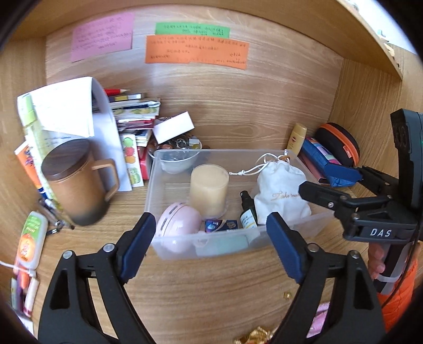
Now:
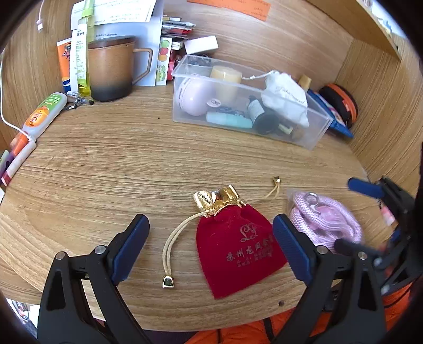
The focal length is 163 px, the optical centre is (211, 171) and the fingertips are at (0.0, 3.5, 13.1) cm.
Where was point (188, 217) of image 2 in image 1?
out of view
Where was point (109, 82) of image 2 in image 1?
[81, 211]
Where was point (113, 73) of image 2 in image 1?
[80, 203]
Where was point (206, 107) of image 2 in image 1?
[194, 245]
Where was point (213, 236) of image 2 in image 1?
out of view
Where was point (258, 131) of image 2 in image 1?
[255, 248]
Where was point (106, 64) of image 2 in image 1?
[70, 196]
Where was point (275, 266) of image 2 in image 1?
out of view
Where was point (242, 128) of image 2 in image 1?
[237, 251]
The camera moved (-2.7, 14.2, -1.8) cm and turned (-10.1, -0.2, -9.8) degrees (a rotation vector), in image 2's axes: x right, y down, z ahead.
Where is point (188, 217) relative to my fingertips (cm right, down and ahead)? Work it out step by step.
Match in image 1: out of view, so can't triangulate
Depth by eye ≈ 13.7 cm
Right of the camera = (x - centre x) · depth / focal length = (188 - 211) · 13.7 / 163 = -1.9 cm
Down from the camera = (y - centre y) · depth / focal length = (217 - 171) · 13.7 / 163 = 3.9 cm
From the fingertips = (right, down, depth) - fingertips = (-1.9, 3.9, 13.7) - (0.0, 3.5, 13.1) = (-1.9, 0.4, 0.6) cm
If I closed now, would that point be between the fingertips? maybe
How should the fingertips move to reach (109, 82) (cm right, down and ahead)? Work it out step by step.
Match in image 1: (81, 211)
Lens distortion: too large to triangulate
Depth by eye ≈ 20.1 cm
Right of the camera ≈ -16.9 cm
Down from the camera ≈ -14.8 cm
From the fingertips = (right, down, depth) - fingertips = (-16.9, -14.8, 20.1) - (0.0, 3.5, 13.1) = (-16.9, -18.3, 7.0) cm
If I closed now, would that point be between the fingertips? no
